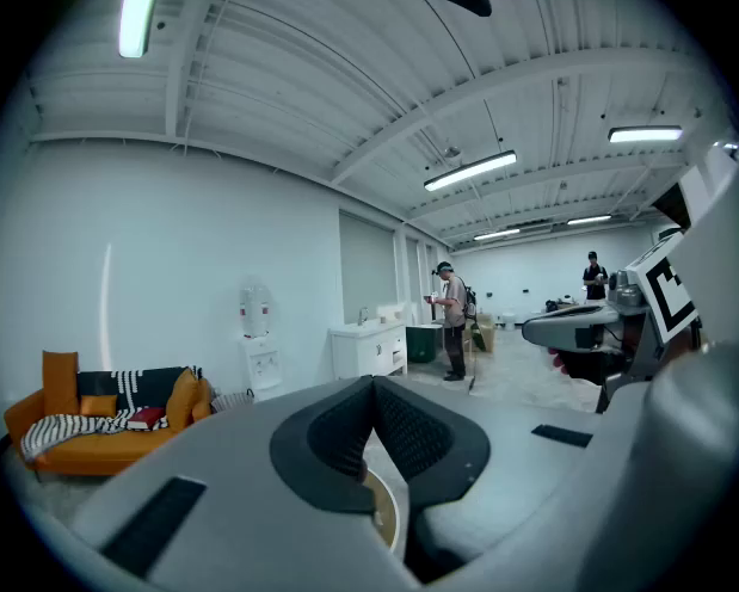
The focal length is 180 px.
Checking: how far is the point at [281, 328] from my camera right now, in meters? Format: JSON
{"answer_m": 1.797}
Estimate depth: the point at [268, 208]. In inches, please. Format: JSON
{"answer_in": 68.5}
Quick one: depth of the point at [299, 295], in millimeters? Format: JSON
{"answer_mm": 1978}
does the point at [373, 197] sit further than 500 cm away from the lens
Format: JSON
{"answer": false}
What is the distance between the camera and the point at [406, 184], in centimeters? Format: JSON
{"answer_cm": 261.7}
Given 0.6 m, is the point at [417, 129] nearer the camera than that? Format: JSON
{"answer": false}
